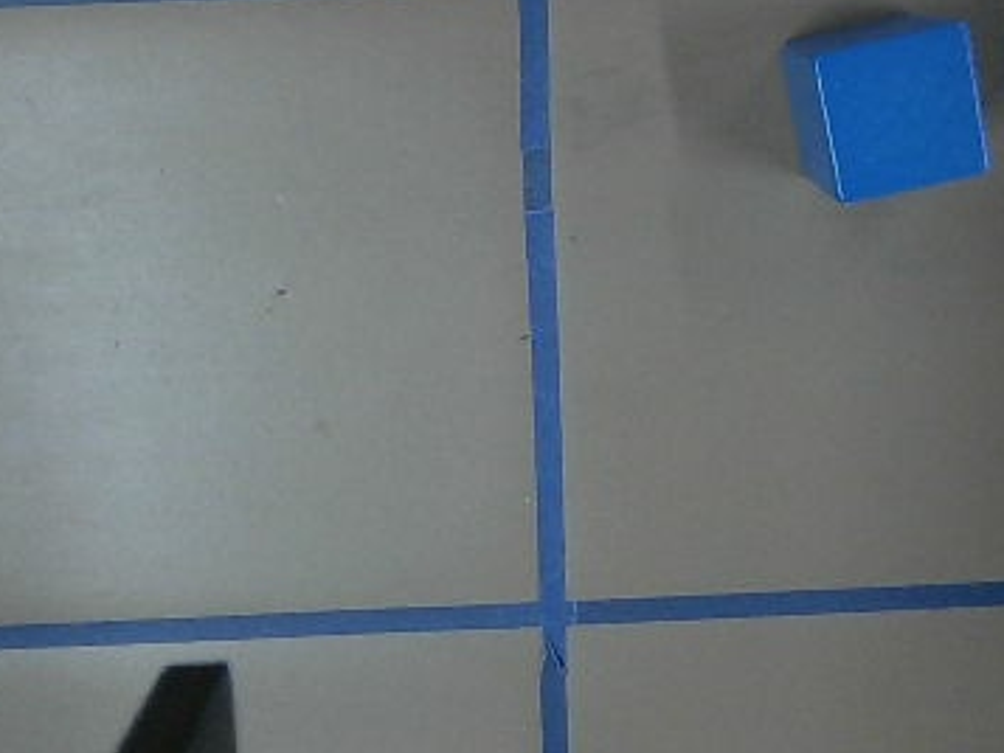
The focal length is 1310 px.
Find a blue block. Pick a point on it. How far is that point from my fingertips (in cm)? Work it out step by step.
Where the fingertips would meet: at (622, 684), depth ≈ 16.0 cm
Blue block: at (887, 102), depth ≈ 40.7 cm
Ahead = object depth − fingertip depth = 40.7 − 16.0 = 24.7 cm
Right of the fingertips ≈ 10.1 cm
Down from the fingertips ≈ -9.2 cm
Straight-line distance = √(ahead² + right² + down²) = √(24.7² + 10.1² + (-9.2)²) = 28.2 cm
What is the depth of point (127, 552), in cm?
48.8
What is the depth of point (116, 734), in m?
0.503
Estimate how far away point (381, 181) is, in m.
0.461
